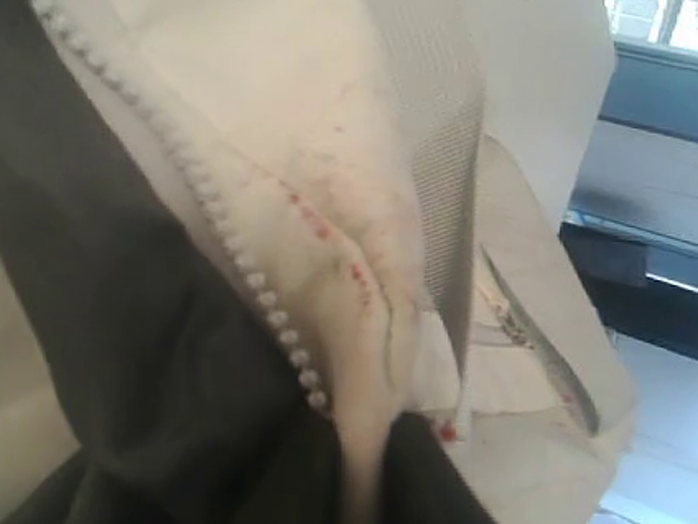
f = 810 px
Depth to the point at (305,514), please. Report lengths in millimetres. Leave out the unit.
86
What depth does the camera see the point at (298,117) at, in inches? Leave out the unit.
5.3
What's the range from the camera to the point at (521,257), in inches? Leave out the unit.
13.6
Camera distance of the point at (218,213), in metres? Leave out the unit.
0.126
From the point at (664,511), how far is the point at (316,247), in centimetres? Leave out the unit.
440.4
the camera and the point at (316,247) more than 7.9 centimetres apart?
yep
